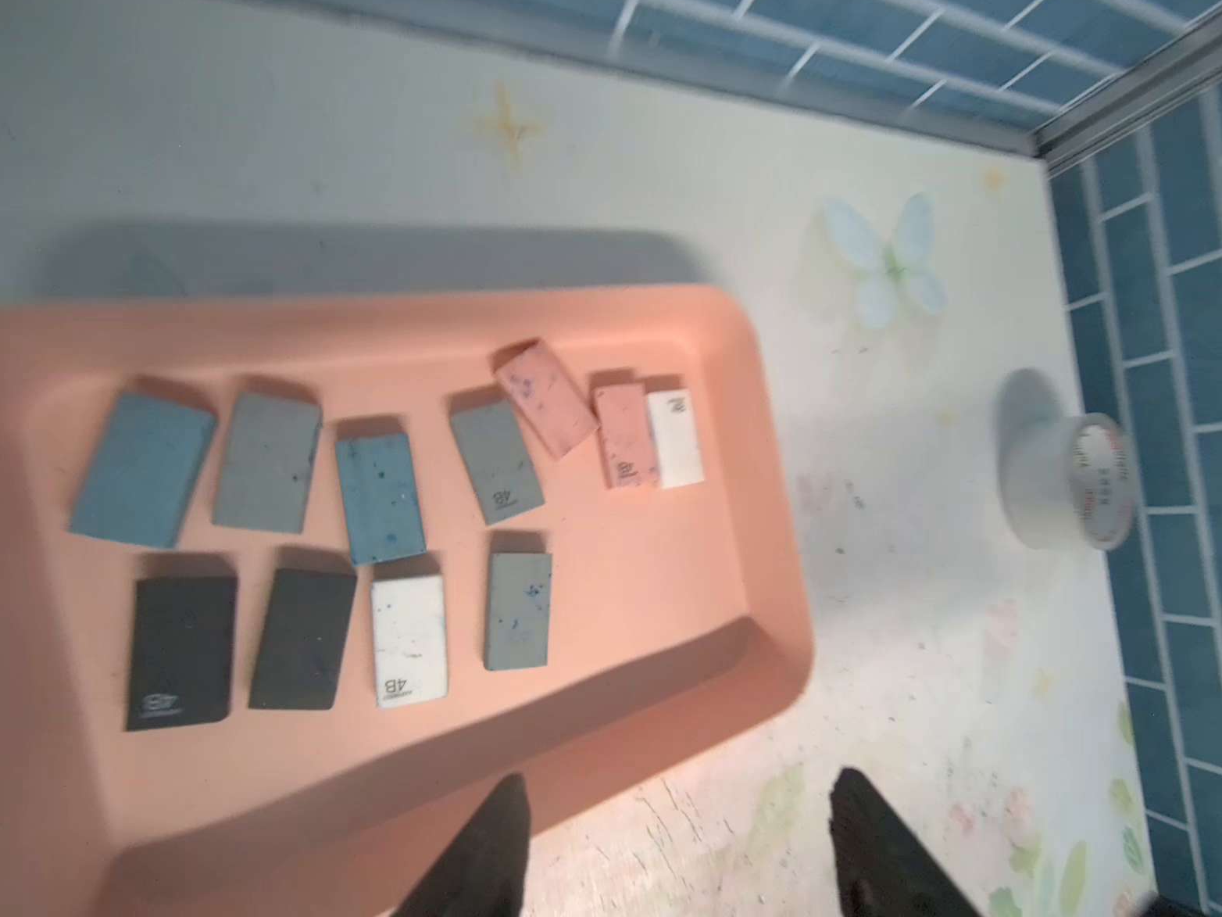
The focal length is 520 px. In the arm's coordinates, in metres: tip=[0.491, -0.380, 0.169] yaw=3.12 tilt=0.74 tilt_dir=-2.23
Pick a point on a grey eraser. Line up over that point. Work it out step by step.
Grey eraser: at (518, 621)
Where the gripper would land: (520, 647)
Error right in the image: about -0.001 m
Error up in the image: about 0.010 m
Image right, in the arm's axes = (cos(yaw), sin(yaw)) = (cos(3.12), sin(3.12)) = (-1.000, 0.022)
Image up, in the arm's axes = (-sin(yaw), cos(yaw)) = (-0.022, -1.000)
Move = error right * image right + error up * image up = -0.001 * (-1.000, 0.022) + 0.010 * (-0.022, -1.000) = (0.001, -0.010) m
Goal = tip + move = (0.491, -0.380) + (0.001, -0.010) = (0.492, -0.390) m
Length of the move = sqrt(0.001^2 + (-0.010)^2) = 0.010 m
Already lined up (within 0.02 m)? 0.010 < 0.02, so yes
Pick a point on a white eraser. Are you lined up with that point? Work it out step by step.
White eraser: at (403, 599)
Where the gripper would land: (520, 647)
Error right in the image: about -0.042 m
Error up in the image: about 0.020 m
Image right, in the arm's axes = (cos(yaw), sin(yaw)) = (cos(3.12), sin(3.12)) = (-1.000, 0.022)
Image up, in the arm's axes = (-sin(yaw), cos(yaw)) = (-0.022, -1.000)
Move = error right * image right + error up * image up = -0.042 * (-1.000, 0.022) + 0.020 * (-0.022, -1.000) = (0.042, -0.021) m
Goal = tip + move = (0.491, -0.380) + (0.042, -0.021) = (0.533, -0.401) m
Length of the move = sqrt(0.042^2 + (-0.021)^2) = 0.047 m
Lined up (within 0.02 m)? 0.047 >= 0.02, so no
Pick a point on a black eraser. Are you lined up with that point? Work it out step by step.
Black eraser: at (184, 609)
Where the gripper would land: (520, 647)
Error right in the image: about -0.106 m
Error up in the image: about 0.021 m
Image right, in the arm's axes = (cos(yaw), sin(yaw)) = (cos(3.12), sin(3.12)) = (-1.000, 0.022)
Image up, in the arm's axes = (-sin(yaw), cos(yaw)) = (-0.022, -1.000)
Move = error right * image right + error up * image up = -0.106 * (-1.000, 0.022) + 0.021 * (-0.022, -1.000) = (0.106, -0.023) m
Goal = tip + move = (0.491, -0.380) + (0.106, -0.023) = (0.597, -0.403) m
Length of the move = sqrt(0.106^2 + (-0.023)^2) = 0.108 m
Lined up (within 0.02 m)? 0.108 >= 0.02, so no
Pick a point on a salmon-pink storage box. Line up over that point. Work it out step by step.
Salmon-pink storage box: at (268, 811)
Where the gripper would land: (520, 647)
Error right in the image: about -0.082 m
Error up in the image: about -0.047 m
Image right, in the arm's axes = (cos(yaw), sin(yaw)) = (cos(3.12), sin(3.12)) = (-1.000, 0.022)
Image up, in the arm's axes = (-sin(yaw), cos(yaw)) = (-0.022, -1.000)
Move = error right * image right + error up * image up = -0.082 * (-1.000, 0.022) + (-0.047) * (-0.022, -1.000) = (0.083, 0.045) m
Goal = tip + move = (0.491, -0.380) + (0.083, 0.045) = (0.574, -0.335) m
Length of the move = sqrt(0.083^2 + 0.045^2) = 0.094 m
Already lined up (within 0.02 m)? 0.094 >= 0.02, so no
